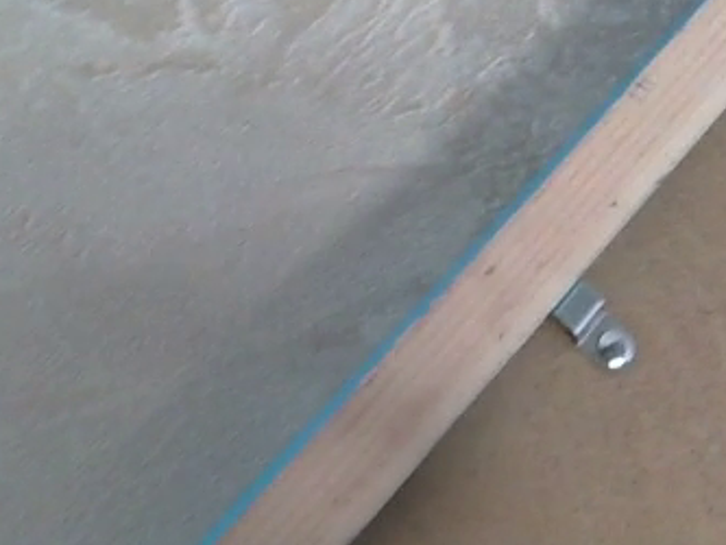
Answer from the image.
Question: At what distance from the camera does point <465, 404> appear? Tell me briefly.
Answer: It's about 12 cm away.

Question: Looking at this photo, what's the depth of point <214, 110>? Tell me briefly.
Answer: I'd say 15 cm.

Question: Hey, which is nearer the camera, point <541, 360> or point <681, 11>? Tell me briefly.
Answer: Point <541, 360>, by the look of it.

